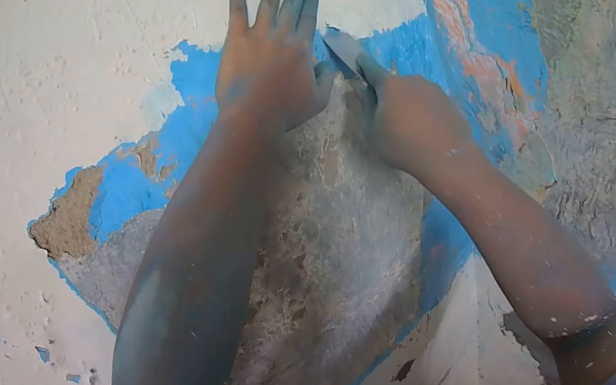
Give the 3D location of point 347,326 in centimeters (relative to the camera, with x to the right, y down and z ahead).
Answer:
(5.2, 18.8, 43.6)

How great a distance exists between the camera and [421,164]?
0.814 ft

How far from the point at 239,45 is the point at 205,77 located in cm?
4.0

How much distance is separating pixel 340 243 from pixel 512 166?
0.338 metres

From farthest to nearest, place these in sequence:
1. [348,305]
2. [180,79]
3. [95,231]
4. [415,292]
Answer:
[415,292]
[348,305]
[180,79]
[95,231]

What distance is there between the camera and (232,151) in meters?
0.218

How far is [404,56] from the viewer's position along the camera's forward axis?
1.392 ft

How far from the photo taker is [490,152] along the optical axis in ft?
1.673

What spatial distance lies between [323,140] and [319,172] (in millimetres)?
35

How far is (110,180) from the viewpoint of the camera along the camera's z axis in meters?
0.223

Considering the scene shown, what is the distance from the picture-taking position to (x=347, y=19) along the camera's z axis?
0.347 m

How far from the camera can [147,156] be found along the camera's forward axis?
24.1cm

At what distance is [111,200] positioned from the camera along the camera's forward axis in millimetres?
225

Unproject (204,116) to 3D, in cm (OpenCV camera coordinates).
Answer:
(-8.9, -6.3, 26.9)

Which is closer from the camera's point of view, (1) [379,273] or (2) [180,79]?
(2) [180,79]

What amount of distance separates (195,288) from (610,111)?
0.514m

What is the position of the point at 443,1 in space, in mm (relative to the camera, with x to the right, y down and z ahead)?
(200, -288, 410)

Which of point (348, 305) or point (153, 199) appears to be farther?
point (348, 305)

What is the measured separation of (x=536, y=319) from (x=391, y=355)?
0.366 metres

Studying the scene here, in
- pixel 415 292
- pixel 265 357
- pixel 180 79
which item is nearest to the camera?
pixel 180 79

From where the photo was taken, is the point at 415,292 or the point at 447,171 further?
the point at 415,292

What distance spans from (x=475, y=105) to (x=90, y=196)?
1.751ft

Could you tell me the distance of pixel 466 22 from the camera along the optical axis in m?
0.402
